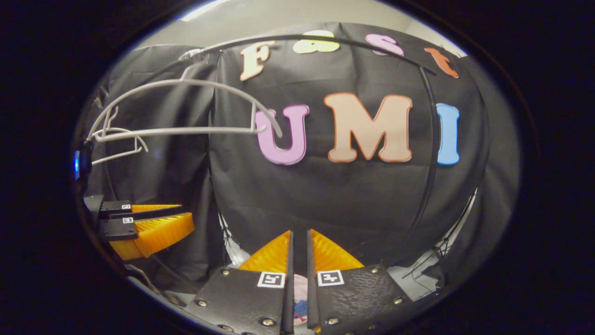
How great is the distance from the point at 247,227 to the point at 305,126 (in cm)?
72.7

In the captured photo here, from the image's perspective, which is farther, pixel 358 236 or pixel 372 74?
pixel 358 236

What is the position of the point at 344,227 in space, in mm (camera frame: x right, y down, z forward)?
(217, 305, 637)

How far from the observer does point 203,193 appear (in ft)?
2.399

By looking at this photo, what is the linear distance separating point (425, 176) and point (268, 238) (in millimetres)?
892

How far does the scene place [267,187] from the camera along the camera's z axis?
71.2 cm

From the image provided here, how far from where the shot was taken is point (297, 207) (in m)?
0.684

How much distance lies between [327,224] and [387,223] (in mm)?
294

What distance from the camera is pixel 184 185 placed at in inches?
23.76

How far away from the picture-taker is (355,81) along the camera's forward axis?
0.461m

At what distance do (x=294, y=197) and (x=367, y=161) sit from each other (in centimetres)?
37.9

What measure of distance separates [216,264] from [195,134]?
40.40 inches

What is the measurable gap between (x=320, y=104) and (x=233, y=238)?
109.0 cm

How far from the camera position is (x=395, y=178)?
51.8 centimetres

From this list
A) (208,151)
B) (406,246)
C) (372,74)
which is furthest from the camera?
(208,151)

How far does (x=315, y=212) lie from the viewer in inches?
26.12

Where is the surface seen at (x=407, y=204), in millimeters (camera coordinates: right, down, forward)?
(488, 171, 512)

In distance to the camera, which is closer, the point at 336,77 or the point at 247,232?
the point at 336,77

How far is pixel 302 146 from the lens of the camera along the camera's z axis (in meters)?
0.610

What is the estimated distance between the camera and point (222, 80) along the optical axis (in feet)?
2.298

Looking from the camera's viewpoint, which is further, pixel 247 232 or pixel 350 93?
pixel 247 232

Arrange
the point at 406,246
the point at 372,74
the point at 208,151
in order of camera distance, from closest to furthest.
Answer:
the point at 372,74
the point at 406,246
the point at 208,151

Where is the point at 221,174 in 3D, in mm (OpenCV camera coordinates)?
(-447, 20, 772)
